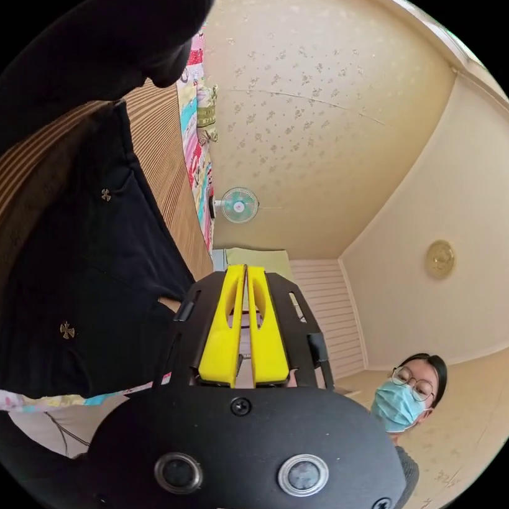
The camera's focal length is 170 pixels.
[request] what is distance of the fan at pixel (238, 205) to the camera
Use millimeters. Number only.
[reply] 1966
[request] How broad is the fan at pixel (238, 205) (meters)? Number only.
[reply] 0.434
